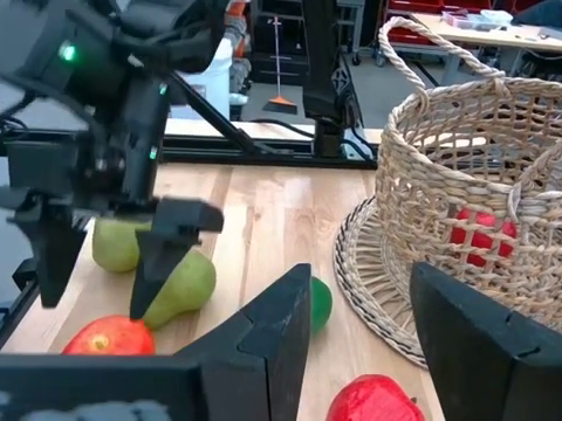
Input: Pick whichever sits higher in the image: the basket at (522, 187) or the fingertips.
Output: In the image, the basket at (522, 187) appears higher than the fingertips.
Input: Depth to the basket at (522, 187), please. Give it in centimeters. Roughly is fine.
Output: The depth is 30 centimetres.
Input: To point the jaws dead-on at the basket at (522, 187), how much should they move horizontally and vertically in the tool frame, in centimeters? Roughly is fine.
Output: You'd move 15 centimetres right and 3 centimetres down.
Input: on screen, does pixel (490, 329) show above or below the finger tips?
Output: In the image, pixel (490, 329) is below the finger tips.
